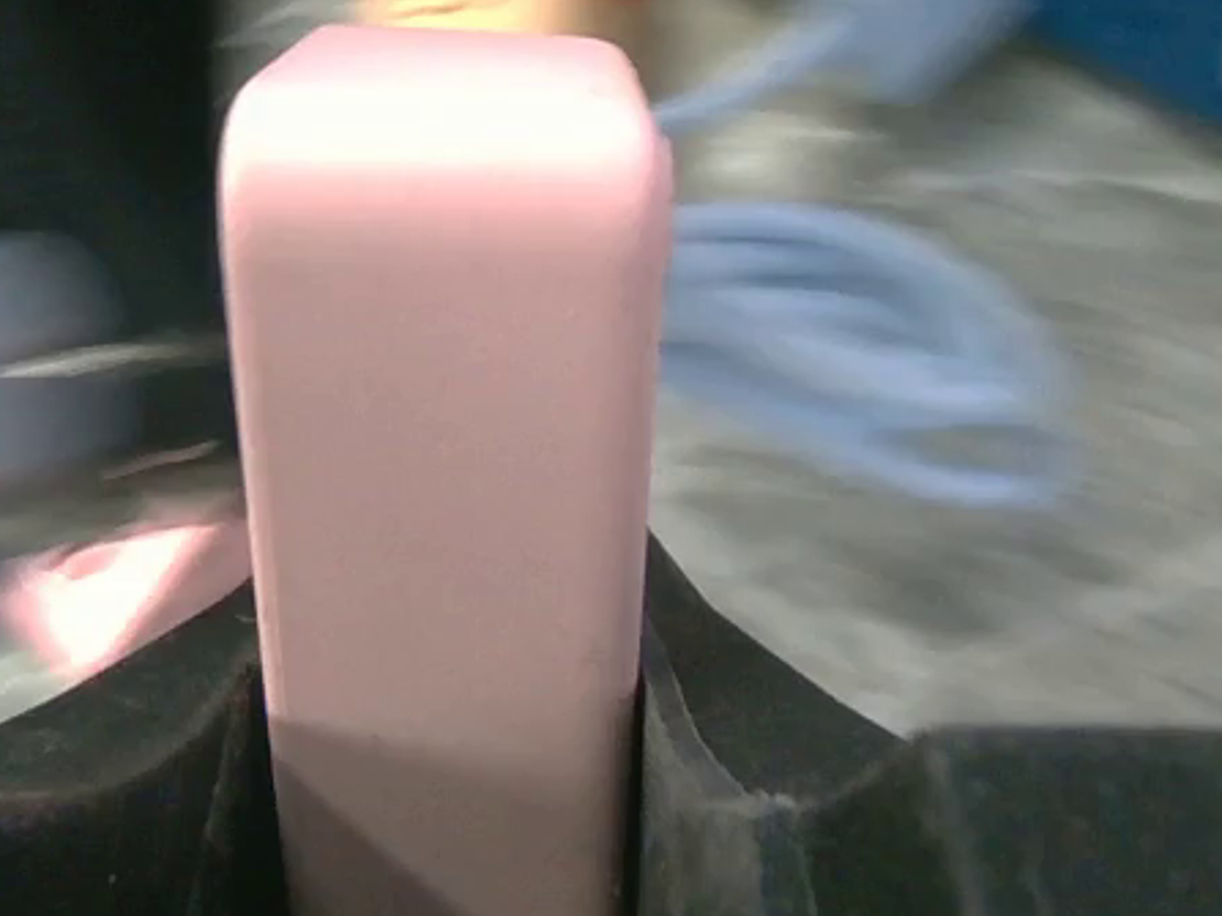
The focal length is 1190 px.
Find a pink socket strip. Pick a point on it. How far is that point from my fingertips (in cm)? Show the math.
Where the fingertips would meet: pixel (484, 532), depth ≈ 14.9 cm
Pink socket strip: pixel (446, 157), depth ≈ 6.8 cm
Ahead = object depth - fingertip depth = 6.8 - 14.9 = -8.1 cm
Right of the fingertips ≈ 0.1 cm
Down from the fingertips ≈ -3.2 cm
Total distance = √(ahead² + right² + down²) = √((-8.1)² + 0.1² + (-3.2)²) = 8.7 cm
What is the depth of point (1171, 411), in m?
0.258
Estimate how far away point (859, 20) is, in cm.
25.9
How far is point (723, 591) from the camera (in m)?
0.280
